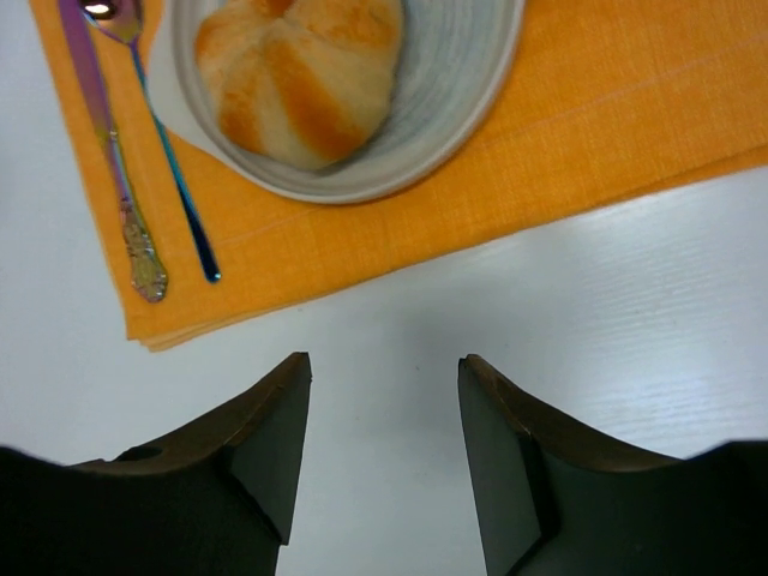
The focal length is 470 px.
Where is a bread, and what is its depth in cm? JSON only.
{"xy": [297, 72], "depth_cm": 19.6}
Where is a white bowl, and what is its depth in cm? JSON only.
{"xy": [460, 41], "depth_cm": 22.2}
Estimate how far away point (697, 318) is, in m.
0.216
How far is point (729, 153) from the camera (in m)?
0.201
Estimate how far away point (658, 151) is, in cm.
20.9
